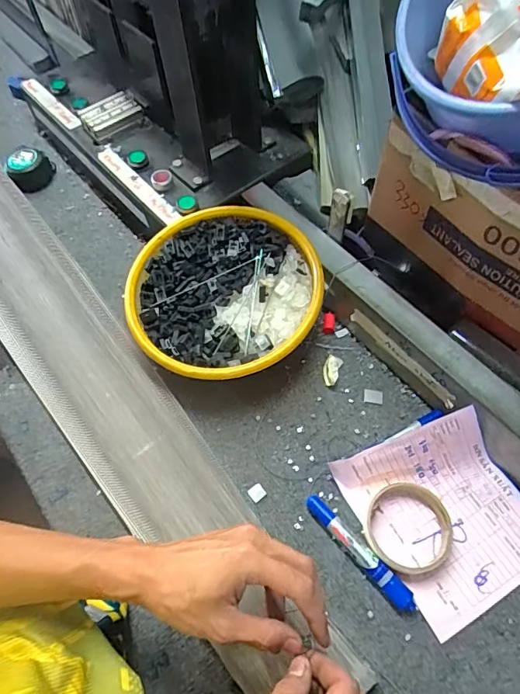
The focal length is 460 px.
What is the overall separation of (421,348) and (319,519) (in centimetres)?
21.4

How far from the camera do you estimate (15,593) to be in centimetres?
32.6

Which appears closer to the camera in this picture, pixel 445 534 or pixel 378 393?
pixel 445 534

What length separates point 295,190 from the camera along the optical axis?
26.38 inches

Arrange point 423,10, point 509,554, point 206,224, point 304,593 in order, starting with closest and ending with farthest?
point 304,593 → point 423,10 → point 509,554 → point 206,224

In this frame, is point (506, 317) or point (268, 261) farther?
point (268, 261)

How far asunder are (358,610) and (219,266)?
0.406 m

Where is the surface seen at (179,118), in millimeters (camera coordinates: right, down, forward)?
(-120, -342, 681)

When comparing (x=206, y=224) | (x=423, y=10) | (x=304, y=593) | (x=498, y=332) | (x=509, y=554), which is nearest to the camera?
(x=304, y=593)

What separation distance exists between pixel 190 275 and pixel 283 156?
0.788ft

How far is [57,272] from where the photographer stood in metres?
0.630

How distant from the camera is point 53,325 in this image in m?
0.586

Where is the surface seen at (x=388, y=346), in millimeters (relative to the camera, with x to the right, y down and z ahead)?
(152, 0, 539)

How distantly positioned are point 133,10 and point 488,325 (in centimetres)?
63.6

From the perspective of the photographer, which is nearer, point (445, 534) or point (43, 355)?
point (445, 534)

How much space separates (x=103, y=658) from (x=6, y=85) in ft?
3.028

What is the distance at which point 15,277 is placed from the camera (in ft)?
2.044

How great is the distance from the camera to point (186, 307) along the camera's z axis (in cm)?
55.1

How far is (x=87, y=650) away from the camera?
0.366 metres

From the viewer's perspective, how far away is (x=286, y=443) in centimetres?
53.2

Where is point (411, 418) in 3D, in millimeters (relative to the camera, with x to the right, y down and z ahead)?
(179, 85, 539)

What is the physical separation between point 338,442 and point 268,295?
191 mm

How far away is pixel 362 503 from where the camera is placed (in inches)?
19.55
